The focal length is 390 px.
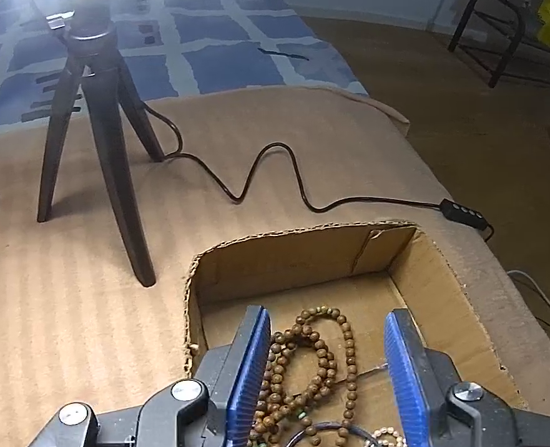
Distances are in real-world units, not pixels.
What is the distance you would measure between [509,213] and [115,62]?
1.035m

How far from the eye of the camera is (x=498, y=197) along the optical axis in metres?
0.958

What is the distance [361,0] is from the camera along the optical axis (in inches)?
60.95

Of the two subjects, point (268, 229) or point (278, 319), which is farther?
point (268, 229)

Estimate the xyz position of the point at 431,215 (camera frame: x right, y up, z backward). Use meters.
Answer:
(0.160, 0.009, -0.372)

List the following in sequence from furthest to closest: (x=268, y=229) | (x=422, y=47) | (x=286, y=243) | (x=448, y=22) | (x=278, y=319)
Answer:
1. (x=448, y=22)
2. (x=422, y=47)
3. (x=268, y=229)
4. (x=278, y=319)
5. (x=286, y=243)

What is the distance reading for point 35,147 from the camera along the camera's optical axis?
13.43 inches

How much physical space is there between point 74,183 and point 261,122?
8.26 inches

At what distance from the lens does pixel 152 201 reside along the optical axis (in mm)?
327

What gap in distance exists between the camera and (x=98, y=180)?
0.332 meters

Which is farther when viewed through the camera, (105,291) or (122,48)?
(122,48)

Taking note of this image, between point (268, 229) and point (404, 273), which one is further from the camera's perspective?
point (268, 229)

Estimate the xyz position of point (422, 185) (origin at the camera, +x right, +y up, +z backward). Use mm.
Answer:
(163, 42, -402)

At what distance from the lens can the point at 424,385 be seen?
0.253 feet

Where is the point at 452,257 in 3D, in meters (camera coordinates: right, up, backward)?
(0.168, -0.033, -0.336)

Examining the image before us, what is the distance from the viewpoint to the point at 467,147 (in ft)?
3.589

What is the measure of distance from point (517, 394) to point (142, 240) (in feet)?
0.904

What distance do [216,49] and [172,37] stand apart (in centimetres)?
8.5

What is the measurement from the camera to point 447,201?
37.8 centimetres

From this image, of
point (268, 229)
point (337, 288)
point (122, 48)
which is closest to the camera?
point (337, 288)

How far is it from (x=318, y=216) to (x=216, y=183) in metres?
0.098

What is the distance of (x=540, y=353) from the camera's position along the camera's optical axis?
283 millimetres
